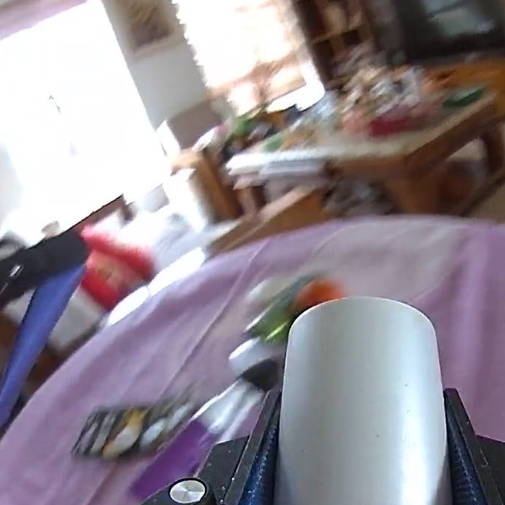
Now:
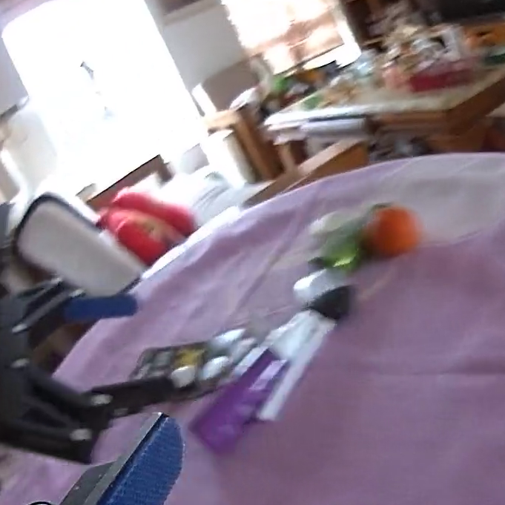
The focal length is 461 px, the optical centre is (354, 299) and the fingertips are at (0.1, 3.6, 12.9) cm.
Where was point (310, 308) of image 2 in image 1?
[242, 378]
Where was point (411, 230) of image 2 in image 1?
[339, 302]
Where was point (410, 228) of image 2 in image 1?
[339, 299]
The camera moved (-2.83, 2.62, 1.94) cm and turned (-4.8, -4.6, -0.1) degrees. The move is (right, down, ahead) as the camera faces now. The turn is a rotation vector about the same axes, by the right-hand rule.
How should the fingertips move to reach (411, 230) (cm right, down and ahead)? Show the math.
In image 1: (339, 302)
Lens distortion: small
Without the rotation = (339, 302) rotated by (4.8, 4.6, 0.1) degrees = (376, 263)
Shift in x = 376 − 411 = -35 px
Pixels from centre = 376 − 354 = 22 px
Depth = (focal length × move right − pixels from centre × move ahead) ÷ shift = (461 × (-2.83) − 22 × 1.94) ÷ (-35) = (-1304.63 − 42.68) ÷ (-35) = -1347.31 ÷ (-35) = 38.5 cm
Right of the camera = (x − centre x) × depth ÷ focal length = (411 − 354) × 38.5 ÷ 461 = 4.8 cm
Down from the camera = (y − centre y) × depth ÷ focal length = (230 − 299) × 38.5 ÷ 461 = -5.8 cm
From the fingertips = (right, down, depth) − fingertips = (4.8, -5.8, 38.5) − (0.1, 3.6, 12.9) = (4.7, -9.4, 25.6) cm
Between the fingers? no
